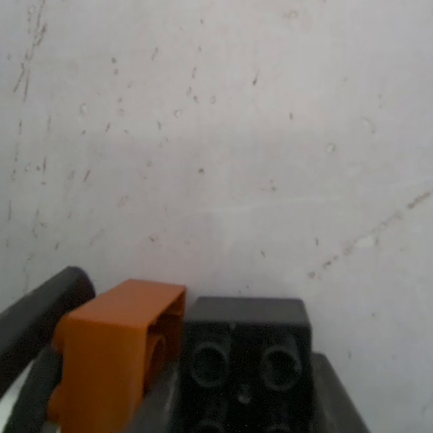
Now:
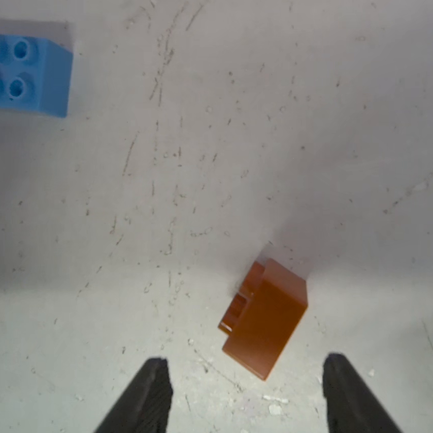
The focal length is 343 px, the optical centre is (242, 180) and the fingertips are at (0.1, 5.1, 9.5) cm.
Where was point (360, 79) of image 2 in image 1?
[289, 74]
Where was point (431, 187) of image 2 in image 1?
[383, 244]
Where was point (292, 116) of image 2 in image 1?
[190, 124]
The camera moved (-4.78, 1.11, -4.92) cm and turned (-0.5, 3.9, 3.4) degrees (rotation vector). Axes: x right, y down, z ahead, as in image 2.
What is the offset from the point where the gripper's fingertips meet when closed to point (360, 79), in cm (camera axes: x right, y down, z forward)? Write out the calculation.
In image 1: (289, 74)
Lens distortion: small
With the camera's turn undone = (289, 74) rotated by (0.5, -3.9, -3.4) degrees = (259, 69)
Shift in x = 259 − 360 = -101 px
Pixels from centre = 259 − 242 = 17 px
Depth = (focal length × move right − pixels from centre × move ahead) / shift = (343 × (-4.78) − 17 × (-4.92)) / (-101) = (-1639.54 − (-83.64)) / (-101) = -1555.9 / (-101) = 15.4 cm
Right of the camera ≈ 5.3 cm
Down from the camera ≈ -4.2 cm
From the fingertips = (right, down, depth) − fingertips = (5.3, -4.2, 15.4) − (0.1, 5.1, 9.5) = (5.2, -9.3, 5.9) cm
Between the fingers? no
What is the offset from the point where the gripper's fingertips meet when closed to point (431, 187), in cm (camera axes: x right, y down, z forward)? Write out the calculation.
In image 1: (383, 244)
Lens distortion: small
With the camera's turn undone = (383, 244) rotated by (0.5, -3.9, -3.4) degrees = (360, 232)
Shift in x = 360 − 431 = -71 px
Pixels from centre = 360 − 242 = 118 px
Depth = (focal length × move right − pixels from centre × move ahead) / shift = (343 × (-4.78) − 118 × (-4.92)) / (-71) = (-1639.54 − (-580.56)) / (-71) = -1058.98 / (-71) = 14.9 cm
Right of the camera = (x − centre x) × depth / focal length = (431 − 242) × 14.9 / 343 = 8.2 cm
Down from the camera = (y − centre y) × depth / focal length = (187 − 180) × 14.9 / 343 = 0.3 cm
From the fingertips = (right, down, depth) − fingertips = (8.2, 0.3, 14.9) − (0.1, 5.1, 9.5) = (8.1, -4.8, 5.4) cm
Between the fingers? no
